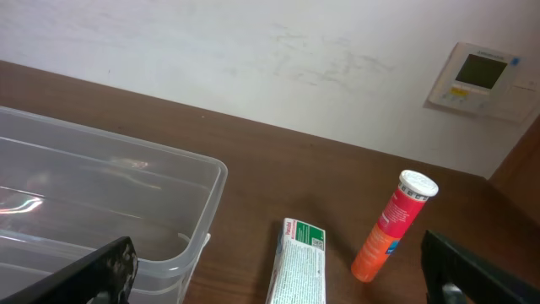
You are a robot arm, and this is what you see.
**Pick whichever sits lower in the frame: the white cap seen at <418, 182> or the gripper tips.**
The gripper tips.

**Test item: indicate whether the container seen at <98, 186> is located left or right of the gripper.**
Left.

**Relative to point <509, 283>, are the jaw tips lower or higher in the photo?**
Higher.

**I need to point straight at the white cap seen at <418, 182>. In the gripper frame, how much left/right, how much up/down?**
Right by 13.8 centimetres / down by 5.9 centimetres.

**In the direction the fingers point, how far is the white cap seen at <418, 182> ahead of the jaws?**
Approximately 14.5 centimetres.

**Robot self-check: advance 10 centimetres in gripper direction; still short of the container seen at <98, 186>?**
Yes.

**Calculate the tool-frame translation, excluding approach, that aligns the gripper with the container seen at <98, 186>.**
Left by 18.2 centimetres / down by 8.4 centimetres.

